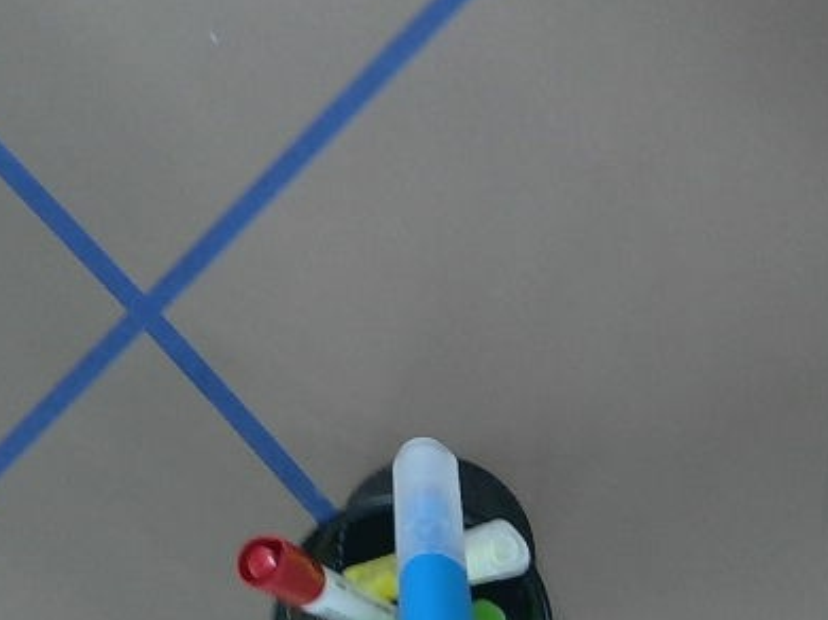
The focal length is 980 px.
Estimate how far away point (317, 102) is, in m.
0.38
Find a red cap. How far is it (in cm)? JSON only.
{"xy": [274, 565], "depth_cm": 27.8}
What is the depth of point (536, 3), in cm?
36.7
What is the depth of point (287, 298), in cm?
39.7
